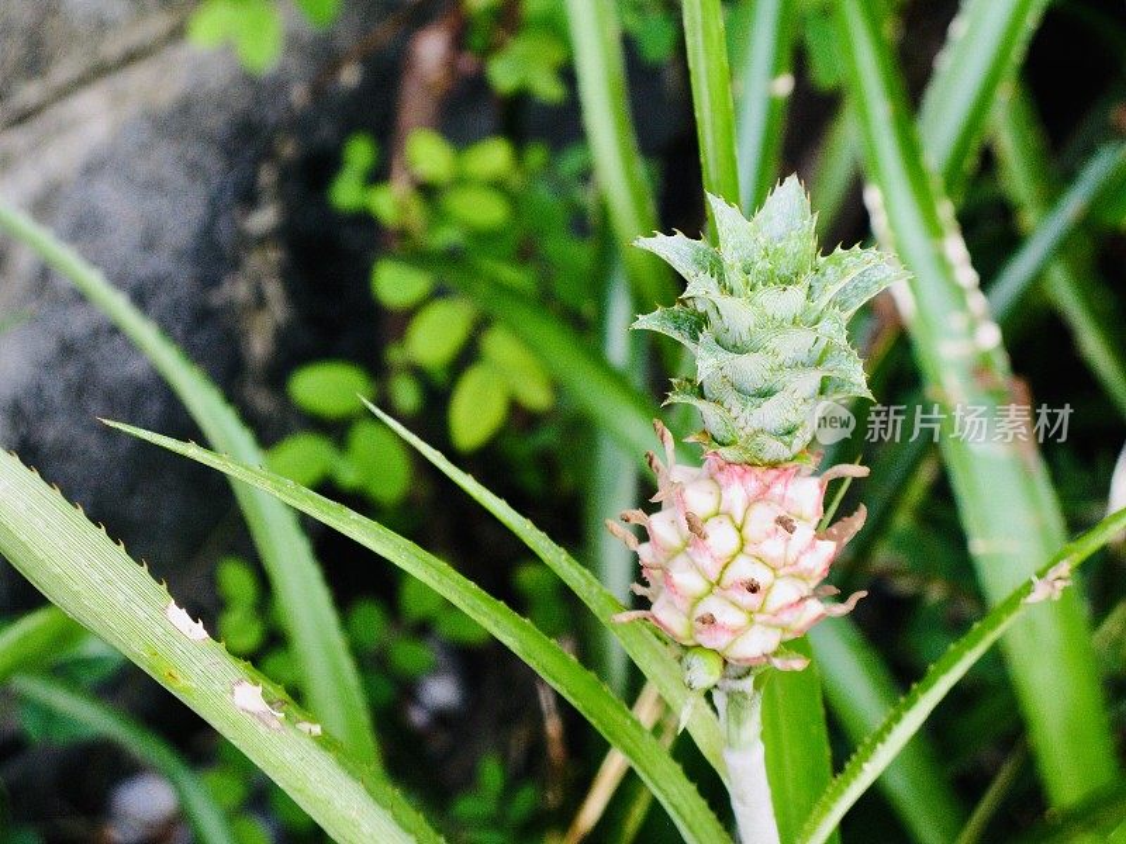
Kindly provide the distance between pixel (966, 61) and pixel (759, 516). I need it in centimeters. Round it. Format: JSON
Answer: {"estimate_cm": 32}
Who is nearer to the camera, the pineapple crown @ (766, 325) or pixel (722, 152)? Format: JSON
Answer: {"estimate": "pineapple crown @ (766, 325)"}
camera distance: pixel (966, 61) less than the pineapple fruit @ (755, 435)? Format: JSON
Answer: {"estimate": false}
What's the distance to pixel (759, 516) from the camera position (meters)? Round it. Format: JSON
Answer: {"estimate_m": 0.41}
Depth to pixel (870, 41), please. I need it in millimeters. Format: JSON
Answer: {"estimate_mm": 628}
